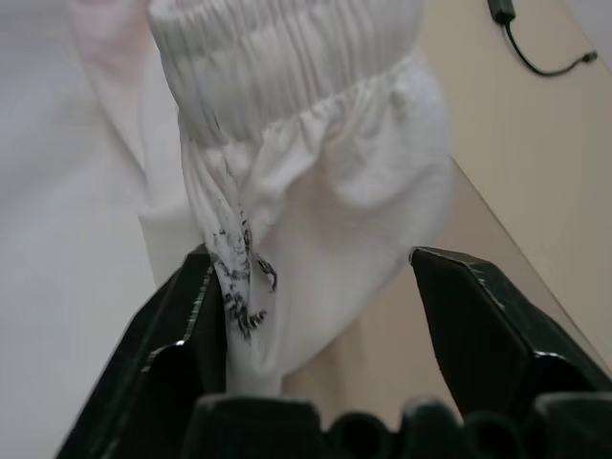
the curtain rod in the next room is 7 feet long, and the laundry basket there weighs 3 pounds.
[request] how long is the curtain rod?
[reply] 7 feet
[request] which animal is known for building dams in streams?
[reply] the beaver
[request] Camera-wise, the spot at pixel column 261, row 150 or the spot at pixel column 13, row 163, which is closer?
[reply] spot at pixel column 261, row 150
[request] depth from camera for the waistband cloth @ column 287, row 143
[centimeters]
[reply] 7.7
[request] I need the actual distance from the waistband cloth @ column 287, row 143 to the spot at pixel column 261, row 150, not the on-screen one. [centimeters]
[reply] 0.5
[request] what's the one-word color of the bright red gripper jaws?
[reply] black
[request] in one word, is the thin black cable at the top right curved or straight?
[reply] curved
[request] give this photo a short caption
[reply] white gathered fabric by a gripper
